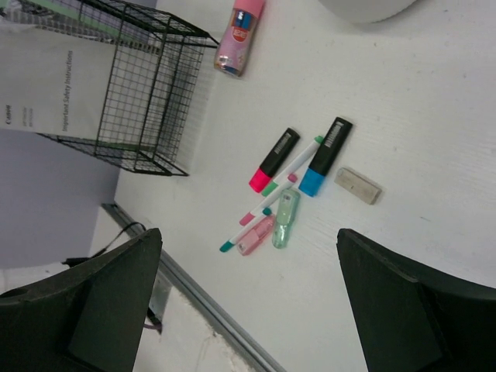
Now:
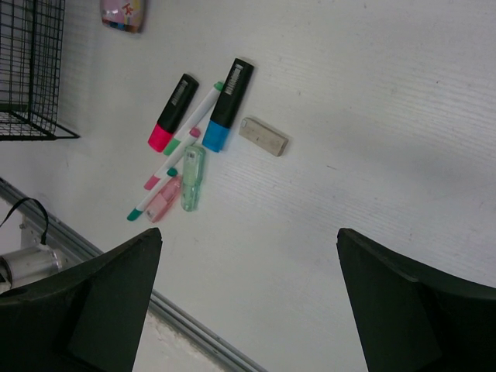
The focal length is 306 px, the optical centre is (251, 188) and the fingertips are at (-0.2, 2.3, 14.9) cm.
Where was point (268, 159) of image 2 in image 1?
[361, 206]
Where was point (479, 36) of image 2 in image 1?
out of view
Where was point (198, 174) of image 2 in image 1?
[291, 215]
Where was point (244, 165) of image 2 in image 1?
[336, 211]
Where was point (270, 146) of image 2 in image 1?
[363, 194]
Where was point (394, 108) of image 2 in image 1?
[494, 166]
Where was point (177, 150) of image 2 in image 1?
[274, 192]
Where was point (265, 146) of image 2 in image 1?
[359, 195]
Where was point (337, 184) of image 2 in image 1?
[431, 235]
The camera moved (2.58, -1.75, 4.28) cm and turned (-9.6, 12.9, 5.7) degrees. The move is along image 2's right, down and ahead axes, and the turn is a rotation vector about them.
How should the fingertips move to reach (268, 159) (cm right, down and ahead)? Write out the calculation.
In image 1: (361, 206)
Lens distortion: small
Corrected for the turn = (361, 206) rotated by (9.6, -12.9, -5.7) degrees = (287, 148)
Disparity in x = 287 - 268 = 19 px
Pixels from centre = 287 - 251 = 36 px
Depth = (focal length · move right - pixels from centre · move ahead) / disparity = (306 · 2.58 - 36 · 4.28) / 19 = (789.48 - 154.08) / 19 = 635.4 / 19 = 33.4 cm
Right of the camera = (x - centre x) · depth / focal length = (268 - 251) · 33.4 / 306 = 1.9 cm
Down from the camera = (y - centre y) · depth / focal length = (159 - 188) · 33.4 / 306 = -3.2 cm
From the fingertips = (right, down, depth) - fingertips = (1.9, -3.2, 33.4) - (-0.2, 2.3, 14.9) = (2.1, -5.5, 18.5) cm
Between the fingers? no
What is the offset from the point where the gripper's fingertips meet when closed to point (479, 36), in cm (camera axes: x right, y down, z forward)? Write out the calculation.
In image 1: out of view, so can't triangulate
Depth ≈ 23.2 cm
Right of the camera ≈ 17.5 cm
Down from the camera ≈ -11.6 cm
From the fingertips = (right, down, depth) - fingertips = (17.5, -11.6, 23.2) - (-0.2, 2.3, 14.9) = (17.7, -13.9, 8.3) cm
Between the fingers? no
